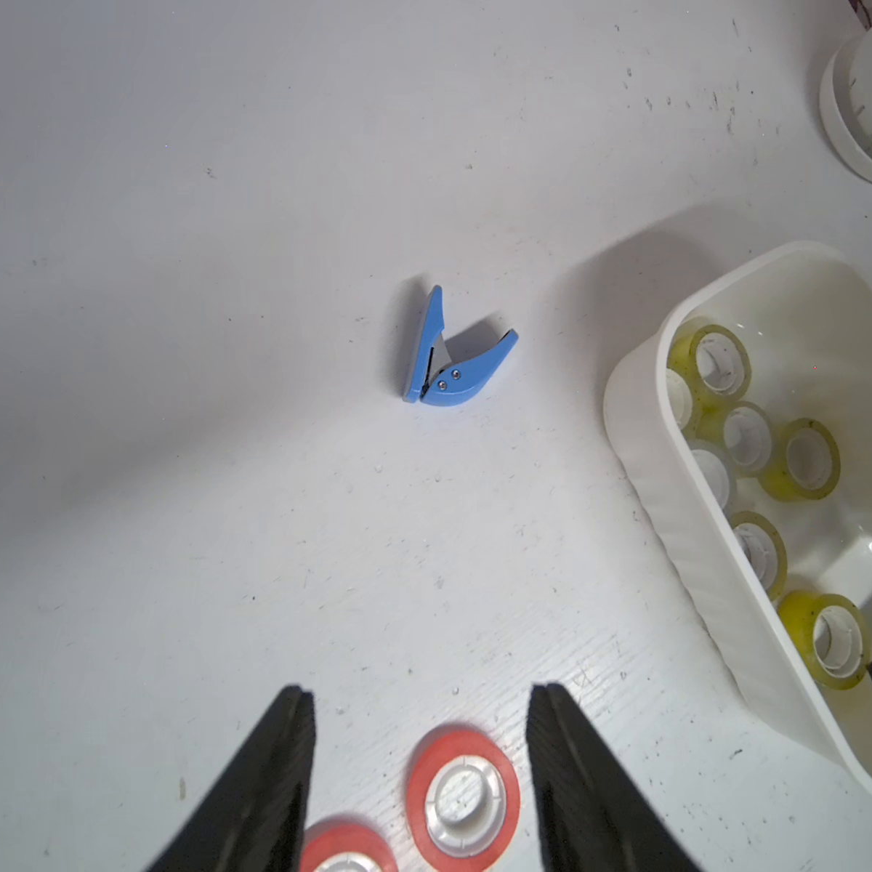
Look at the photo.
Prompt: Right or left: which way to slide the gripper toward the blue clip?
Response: Right

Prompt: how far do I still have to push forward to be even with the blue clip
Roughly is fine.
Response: 17 cm

